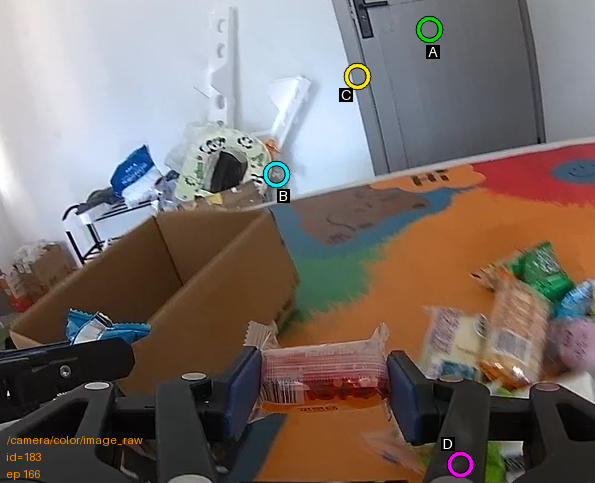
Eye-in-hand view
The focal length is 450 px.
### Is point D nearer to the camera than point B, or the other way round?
Point D is nearer the lens.

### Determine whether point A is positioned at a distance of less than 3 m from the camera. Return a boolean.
true

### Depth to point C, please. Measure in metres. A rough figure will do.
It's about 1.9 m away.

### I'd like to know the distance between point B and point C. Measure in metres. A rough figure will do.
approx 0.6 m

